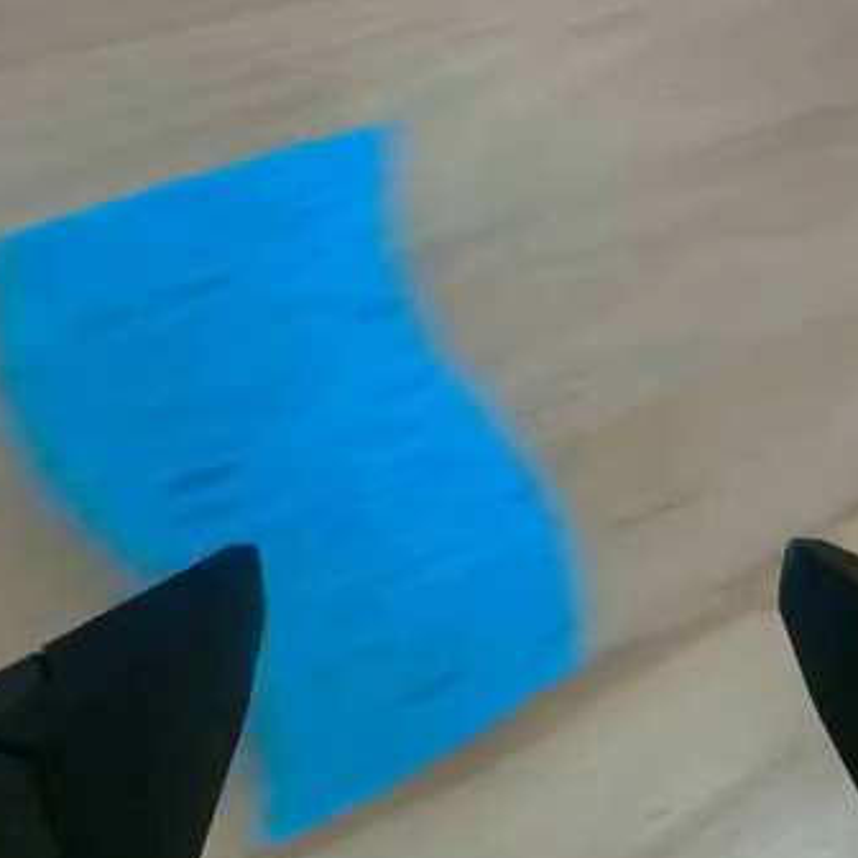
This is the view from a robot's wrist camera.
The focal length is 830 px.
- Are the gripper and the bright blue sponge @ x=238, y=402 aligned to within 2 centimeters?
= No.
- What's the along-axis gap between the gripper tips and the bright blue sponge, in cm? Leave out the unit.
= 3.7
